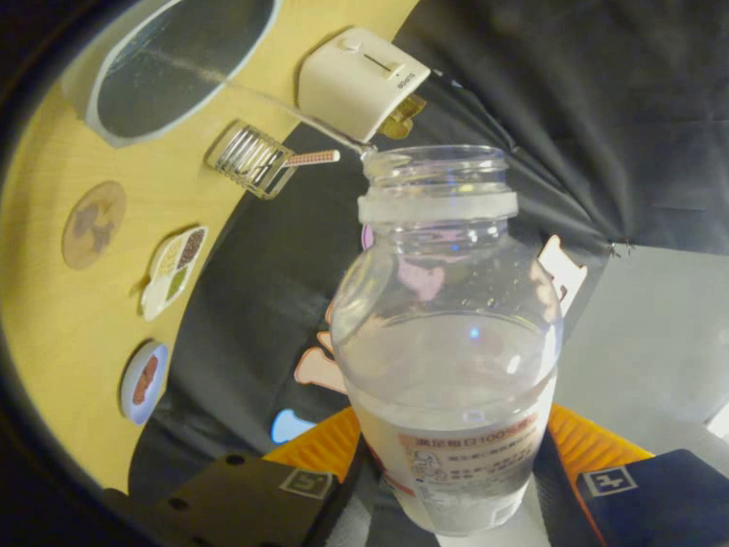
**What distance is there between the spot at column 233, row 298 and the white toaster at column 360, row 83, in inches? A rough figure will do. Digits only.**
25

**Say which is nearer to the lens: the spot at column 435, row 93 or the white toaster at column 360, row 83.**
white toaster at column 360, row 83

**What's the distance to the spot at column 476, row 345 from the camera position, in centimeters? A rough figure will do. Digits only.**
7

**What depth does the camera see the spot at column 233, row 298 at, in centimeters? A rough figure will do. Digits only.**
77

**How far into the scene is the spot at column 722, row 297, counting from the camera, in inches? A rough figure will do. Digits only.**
29

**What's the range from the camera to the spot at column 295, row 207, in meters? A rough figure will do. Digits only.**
0.79

